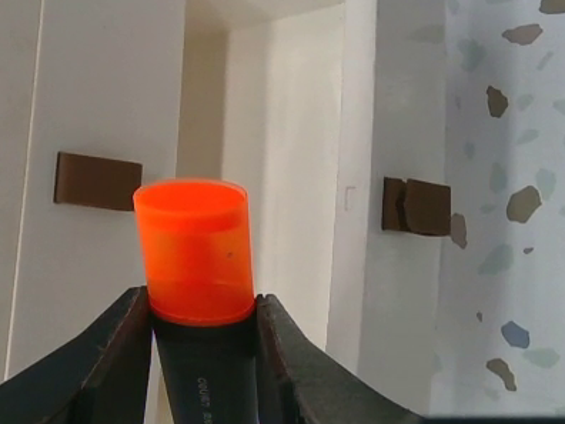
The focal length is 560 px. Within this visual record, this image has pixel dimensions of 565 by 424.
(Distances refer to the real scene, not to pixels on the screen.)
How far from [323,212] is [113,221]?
110 millimetres

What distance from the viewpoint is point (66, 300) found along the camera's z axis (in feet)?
0.696

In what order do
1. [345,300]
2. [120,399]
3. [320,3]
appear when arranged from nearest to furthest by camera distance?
[120,399], [345,300], [320,3]

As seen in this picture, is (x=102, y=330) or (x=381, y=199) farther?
(x=381, y=199)

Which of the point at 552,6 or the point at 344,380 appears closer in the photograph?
the point at 344,380

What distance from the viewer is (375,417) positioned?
0.073 meters

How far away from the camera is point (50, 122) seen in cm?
20.8

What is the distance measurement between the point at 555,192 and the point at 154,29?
0.735 feet

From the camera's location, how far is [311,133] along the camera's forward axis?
0.982ft

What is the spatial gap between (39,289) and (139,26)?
0.124 meters

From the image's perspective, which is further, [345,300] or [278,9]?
[278,9]

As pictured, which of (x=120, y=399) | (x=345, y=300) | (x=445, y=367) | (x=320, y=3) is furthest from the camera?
(x=445, y=367)

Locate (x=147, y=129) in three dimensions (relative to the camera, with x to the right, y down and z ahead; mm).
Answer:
(-60, -37, 245)

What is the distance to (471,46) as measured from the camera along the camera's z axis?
1.129ft

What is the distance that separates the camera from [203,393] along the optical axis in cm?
14.0

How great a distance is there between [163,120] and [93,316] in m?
0.093

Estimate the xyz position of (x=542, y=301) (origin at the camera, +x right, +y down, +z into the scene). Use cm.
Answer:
(13.7, 4.8, 30.6)

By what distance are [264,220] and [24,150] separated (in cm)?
14.3

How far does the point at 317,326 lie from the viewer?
11.17 inches

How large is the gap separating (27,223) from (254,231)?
139 mm

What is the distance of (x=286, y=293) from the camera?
297 mm

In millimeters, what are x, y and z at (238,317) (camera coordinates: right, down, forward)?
(-11, 25, 134)

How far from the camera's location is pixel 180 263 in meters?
0.124
